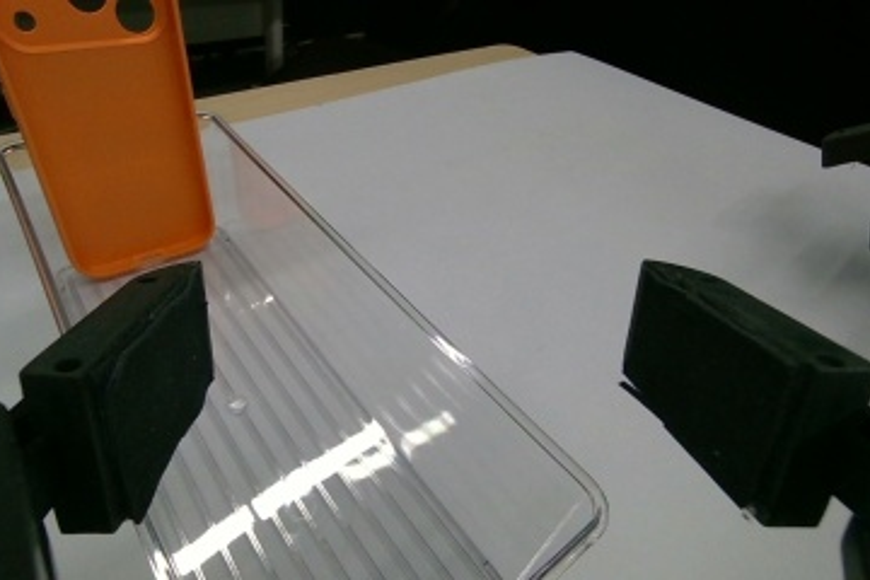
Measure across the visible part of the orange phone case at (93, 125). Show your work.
Actual size ≈ 7.3 cm
Edge pixels: (27, 142), (191, 101)
Apparent size = √((191 - 27)² + (142 - 101)²) = 169 px
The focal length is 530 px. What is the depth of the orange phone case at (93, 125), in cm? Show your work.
Distance = focal length × actual size / apparent size = 530 × 7.3 / 169 = 22.9 cm
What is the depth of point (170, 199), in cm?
27.6
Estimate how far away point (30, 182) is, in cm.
25.8
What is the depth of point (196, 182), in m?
0.28
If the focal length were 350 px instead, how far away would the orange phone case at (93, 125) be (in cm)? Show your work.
Distance = focal length × actual size / apparent size = 350 × 7.3 / 169 = 15.1 cm
